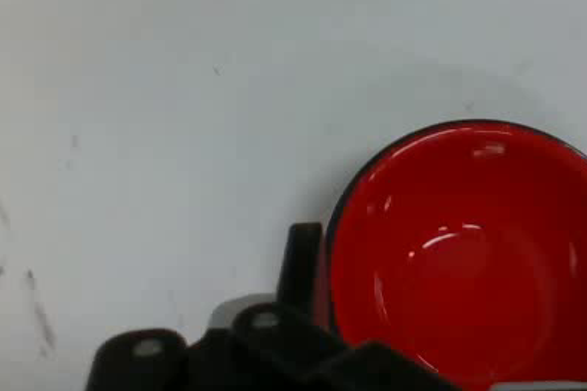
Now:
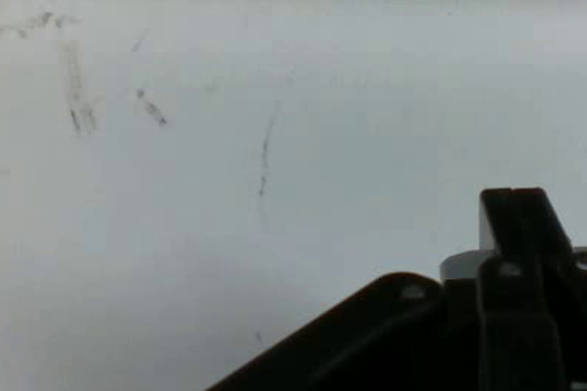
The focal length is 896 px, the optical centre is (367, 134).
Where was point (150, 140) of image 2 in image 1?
out of view
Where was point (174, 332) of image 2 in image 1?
[148, 72]
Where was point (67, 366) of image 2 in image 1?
[63, 98]
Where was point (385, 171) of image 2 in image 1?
out of view
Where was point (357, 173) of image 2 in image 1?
out of view
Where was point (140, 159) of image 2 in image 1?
out of view
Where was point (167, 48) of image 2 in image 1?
out of view
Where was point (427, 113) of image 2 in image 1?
out of view
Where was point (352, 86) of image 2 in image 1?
out of view
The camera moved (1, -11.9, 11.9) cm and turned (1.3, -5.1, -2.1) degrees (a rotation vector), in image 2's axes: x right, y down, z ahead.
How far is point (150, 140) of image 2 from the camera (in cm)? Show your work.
In image 1: out of view, so can't triangulate
Estimated depth ≈ 45.8 cm
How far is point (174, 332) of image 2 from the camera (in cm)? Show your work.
In image 1: (148, 72)
Lens distortion: small
With the camera's turn undone = (148, 72) rotated by (-1.3, 5.1, 2.1) degrees = (233, 87)
Shift in y = 87 - 332 = -245 px
Pixels from centre = 87 - 134 = -47 px
Depth = (focal length · move down - pixels from centre · move ahead) / shift = (896 · (-11.9) - (-47) · 11.9) / (-245) = (-10662.4 - (-559.3)) / (-245) = -10103.1 / (-245) = 41.2 cm
